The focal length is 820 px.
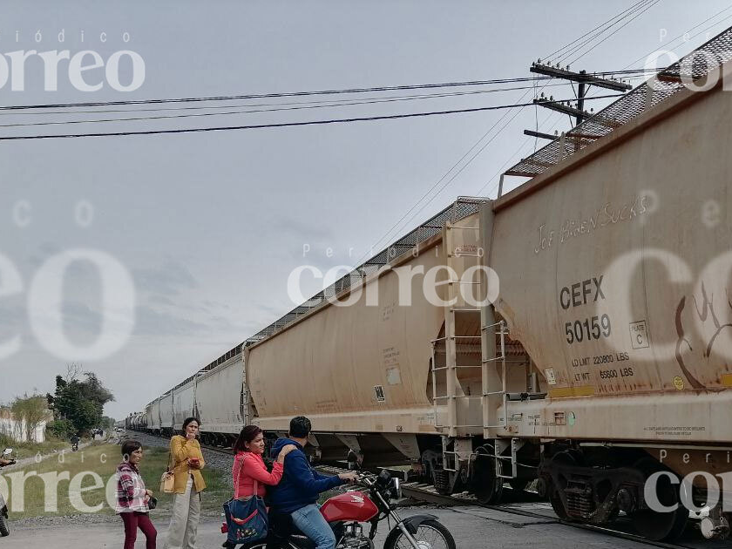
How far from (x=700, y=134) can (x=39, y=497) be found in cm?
1502

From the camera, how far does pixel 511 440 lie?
32.2 ft

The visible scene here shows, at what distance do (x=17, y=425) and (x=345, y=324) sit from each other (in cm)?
4670

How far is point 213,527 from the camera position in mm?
10261

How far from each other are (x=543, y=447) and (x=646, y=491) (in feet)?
5.91

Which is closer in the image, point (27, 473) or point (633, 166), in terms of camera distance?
point (633, 166)

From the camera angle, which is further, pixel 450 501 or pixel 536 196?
pixel 450 501

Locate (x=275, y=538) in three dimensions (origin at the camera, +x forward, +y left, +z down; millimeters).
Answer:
(5965, 652, 1911)

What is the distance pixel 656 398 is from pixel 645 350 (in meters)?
0.41

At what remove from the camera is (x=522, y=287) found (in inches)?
361

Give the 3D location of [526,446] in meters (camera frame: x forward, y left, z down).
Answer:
(10.01, -1.98, 2.11)

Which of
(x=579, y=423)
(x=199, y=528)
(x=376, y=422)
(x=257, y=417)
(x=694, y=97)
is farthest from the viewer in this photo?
(x=257, y=417)

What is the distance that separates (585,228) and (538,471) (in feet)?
10.3

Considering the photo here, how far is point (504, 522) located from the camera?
9445 millimetres

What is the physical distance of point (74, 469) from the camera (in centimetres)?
2775

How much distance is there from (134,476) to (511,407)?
14.3 ft

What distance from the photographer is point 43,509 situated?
1383 centimetres

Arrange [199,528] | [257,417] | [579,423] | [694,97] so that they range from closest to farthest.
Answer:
[694,97]
[579,423]
[199,528]
[257,417]

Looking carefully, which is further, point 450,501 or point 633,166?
point 450,501

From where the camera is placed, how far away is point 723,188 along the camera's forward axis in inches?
233

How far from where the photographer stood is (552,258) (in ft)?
27.8

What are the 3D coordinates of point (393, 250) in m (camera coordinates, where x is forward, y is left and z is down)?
(13.77, -0.46, -0.40)

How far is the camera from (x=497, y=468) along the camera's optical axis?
9.98 metres
